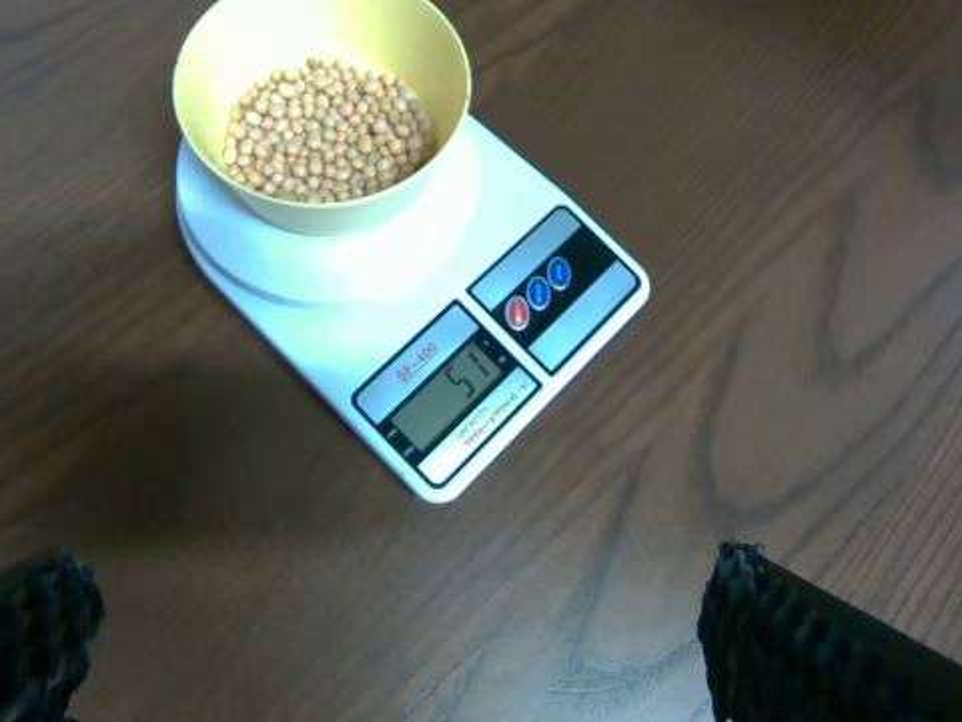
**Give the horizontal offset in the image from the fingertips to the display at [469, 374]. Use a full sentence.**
The left/right gap between the gripper fingers and the display at [469, 374] measures 2.9 cm right.

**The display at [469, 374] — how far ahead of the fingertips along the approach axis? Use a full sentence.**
The fingertips would draw level with the display at [469, 374] after a forward move of 18.6 cm.

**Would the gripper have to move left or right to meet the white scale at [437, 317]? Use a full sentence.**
The lateral correction needed for the white scale at [437, 317] is to the right.

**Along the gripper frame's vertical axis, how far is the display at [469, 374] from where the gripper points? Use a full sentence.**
The gripper's vertical error to the display at [469, 374], expressed in its own frame, is 5.9 cm down.

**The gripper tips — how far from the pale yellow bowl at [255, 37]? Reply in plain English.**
Straight-line range from the fingertips to the pale yellow bowl at [255, 37]: 27.1 cm.

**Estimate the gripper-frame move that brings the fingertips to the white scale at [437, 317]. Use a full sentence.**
The fingertips will meet the white scale at [437, 317] after a gripper-frame move of 1.5 cm right, 3.9 cm down and 20.1 cm forward.

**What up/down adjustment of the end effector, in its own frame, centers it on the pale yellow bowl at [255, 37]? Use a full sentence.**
For the arm to point straight at the pale yellow bowl at [255, 37], its up/down shift in the end effector's frame is 7.5 cm up.

